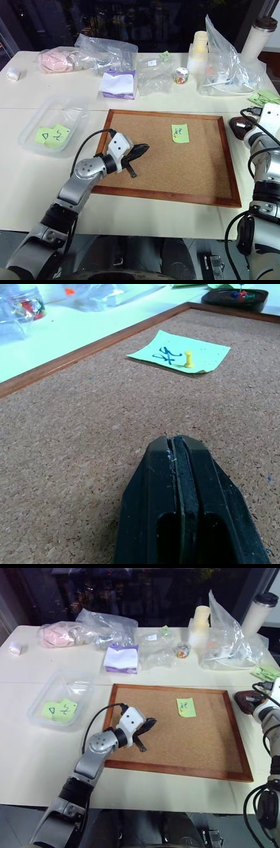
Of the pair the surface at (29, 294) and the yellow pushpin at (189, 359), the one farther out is the surface at (29, 294).
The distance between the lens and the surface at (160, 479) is 7 cm.
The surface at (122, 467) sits 12 cm from the camera.
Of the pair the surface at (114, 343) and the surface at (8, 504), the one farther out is the surface at (114, 343).
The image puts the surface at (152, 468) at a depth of 7 cm.
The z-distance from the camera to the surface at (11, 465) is 13 cm.
